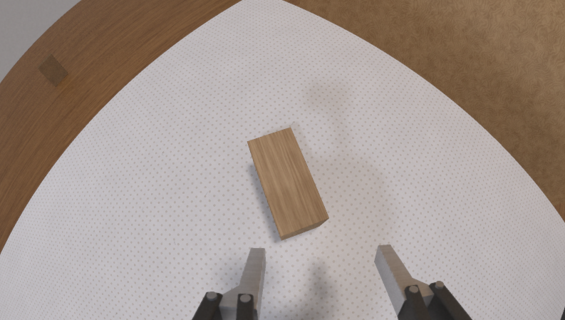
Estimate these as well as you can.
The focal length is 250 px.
more distant of the block at (287, 183) / pixel (197, 186) = pixel (197, 186)
pixel (297, 305) camera range = 26.0 cm
proximity winner pixel (412, 148) vs pixel (281, 164) = pixel (281, 164)
